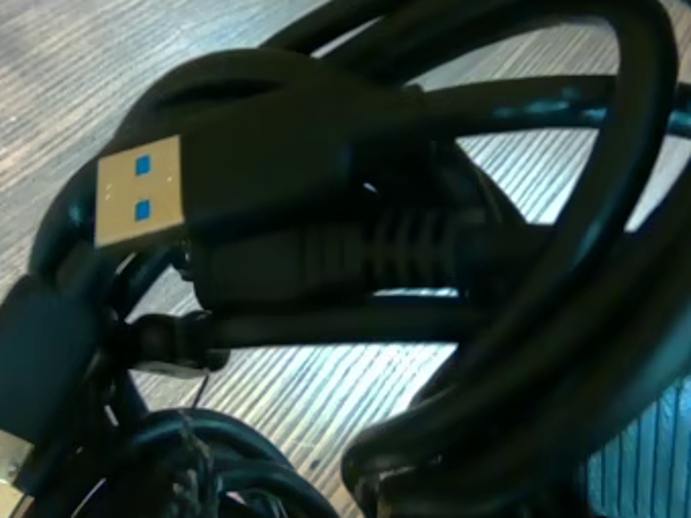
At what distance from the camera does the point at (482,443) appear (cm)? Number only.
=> 7.9
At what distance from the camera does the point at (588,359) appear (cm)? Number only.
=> 7.0
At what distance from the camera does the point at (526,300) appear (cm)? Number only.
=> 7.7
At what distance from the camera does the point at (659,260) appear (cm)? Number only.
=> 6.8
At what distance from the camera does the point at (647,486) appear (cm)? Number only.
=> 7.4
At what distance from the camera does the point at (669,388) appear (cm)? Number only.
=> 6.8
